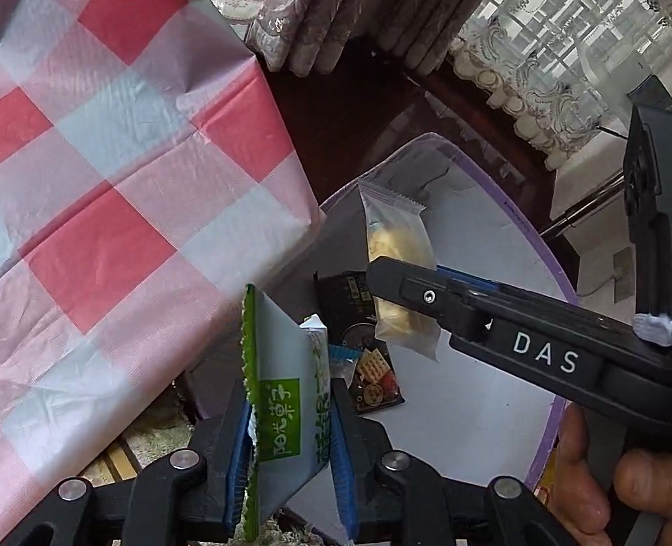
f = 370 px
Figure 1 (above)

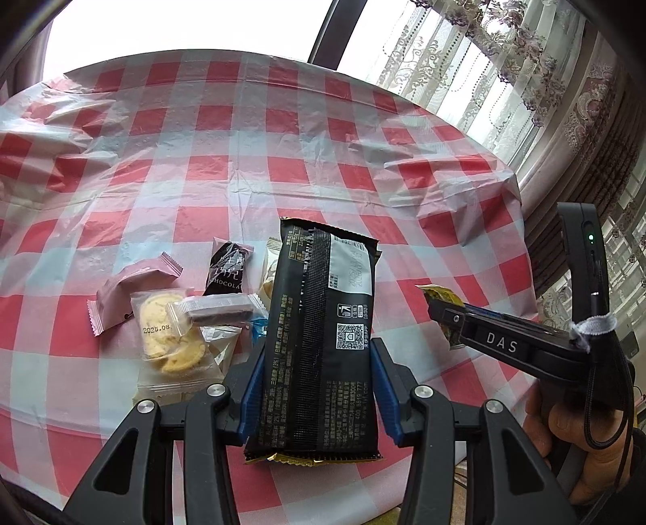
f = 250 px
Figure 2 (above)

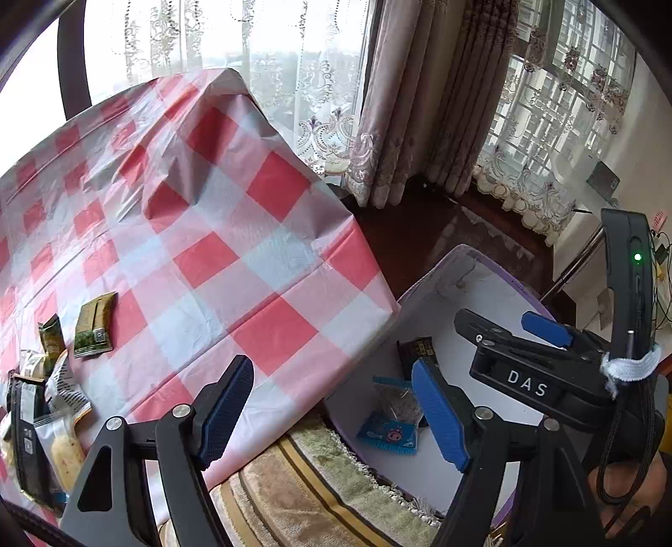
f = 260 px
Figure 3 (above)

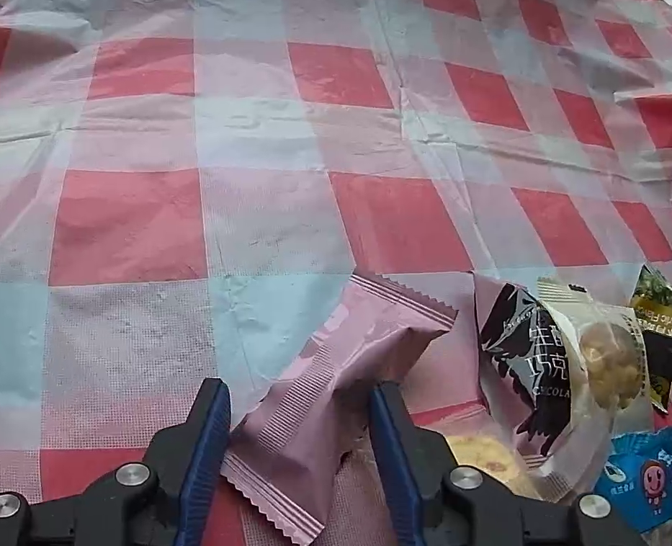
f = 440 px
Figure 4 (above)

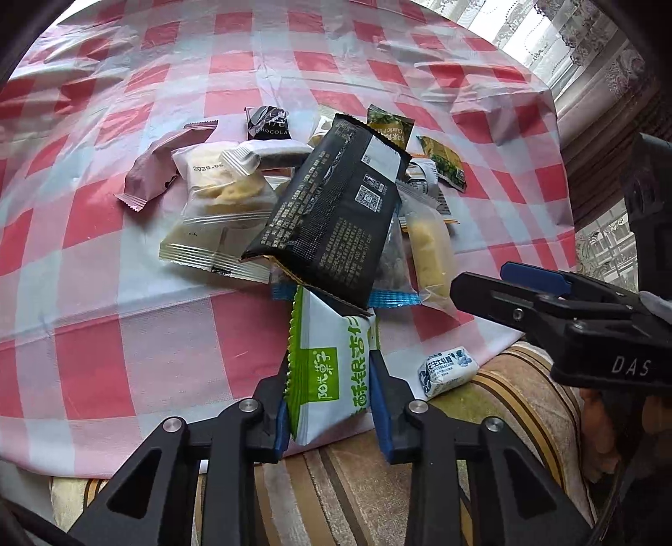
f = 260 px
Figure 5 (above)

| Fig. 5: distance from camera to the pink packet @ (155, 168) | 0.122 meters. |
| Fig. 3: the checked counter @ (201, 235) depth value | 0.258 meters. |
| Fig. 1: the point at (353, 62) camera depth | 1.442 meters. |
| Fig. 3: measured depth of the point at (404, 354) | 0.345 meters. |
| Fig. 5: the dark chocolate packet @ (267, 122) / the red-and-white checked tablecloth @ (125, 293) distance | 0.145 meters. |
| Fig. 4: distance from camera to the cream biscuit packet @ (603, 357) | 0.161 meters. |
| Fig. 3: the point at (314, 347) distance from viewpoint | 0.203 meters. |
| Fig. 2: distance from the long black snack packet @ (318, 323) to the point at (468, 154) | 0.445 meters. |
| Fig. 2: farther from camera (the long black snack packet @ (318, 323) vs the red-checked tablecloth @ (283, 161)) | The red-checked tablecloth. |
